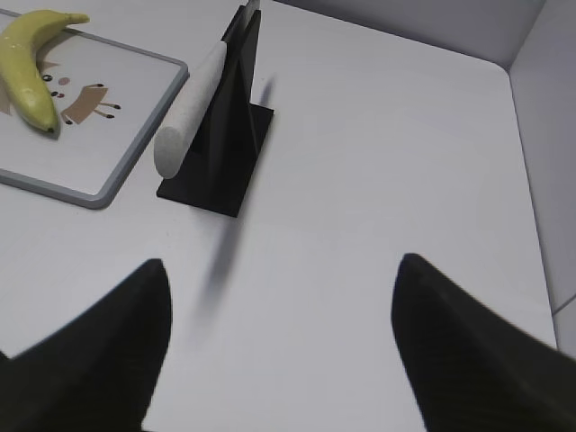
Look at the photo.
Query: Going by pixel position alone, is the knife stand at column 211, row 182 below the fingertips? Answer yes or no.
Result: No.
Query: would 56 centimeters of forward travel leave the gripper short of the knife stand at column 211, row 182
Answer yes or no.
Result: No.
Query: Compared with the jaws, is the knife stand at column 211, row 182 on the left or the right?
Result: Easy: left.
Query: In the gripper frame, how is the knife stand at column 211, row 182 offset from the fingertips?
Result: The gripper should go 6.3 centimeters to the left, 7.9 centimeters down and 27.3 centimeters forward.
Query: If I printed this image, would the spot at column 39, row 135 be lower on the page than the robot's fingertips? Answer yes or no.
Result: No.
